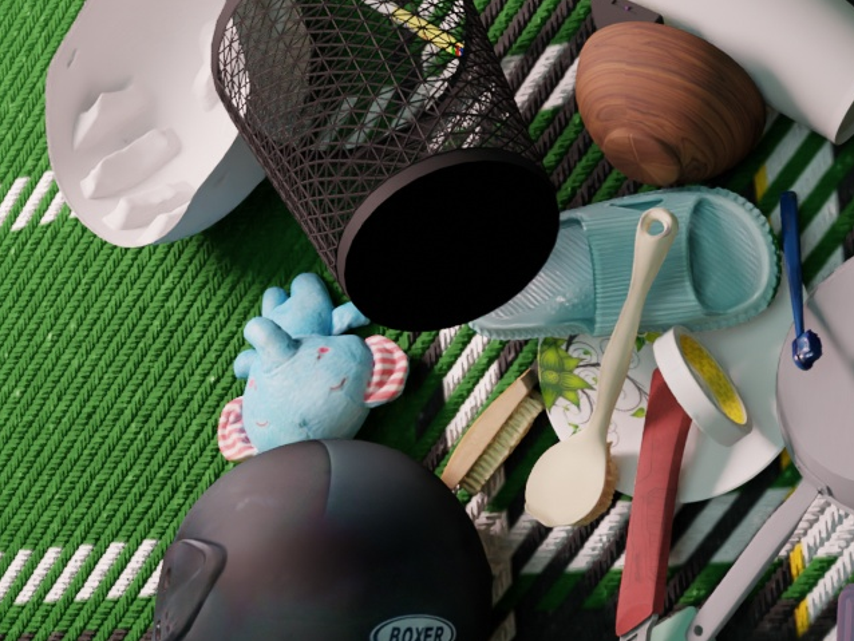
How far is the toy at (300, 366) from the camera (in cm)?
106.3
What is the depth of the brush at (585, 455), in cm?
88.6
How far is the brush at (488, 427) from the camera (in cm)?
100.7
